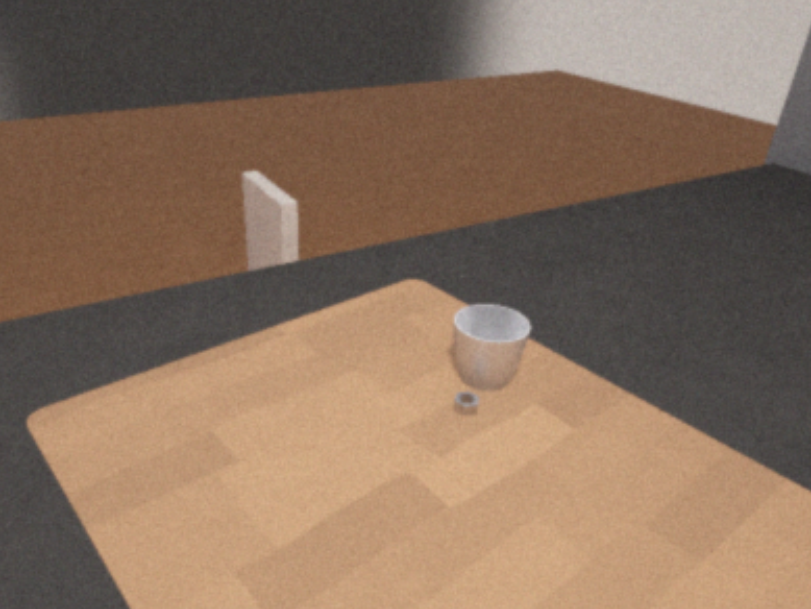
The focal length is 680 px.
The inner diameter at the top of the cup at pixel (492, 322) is 5 centimeters.
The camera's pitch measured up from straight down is 61°.
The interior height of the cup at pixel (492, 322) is 4 centimeters.
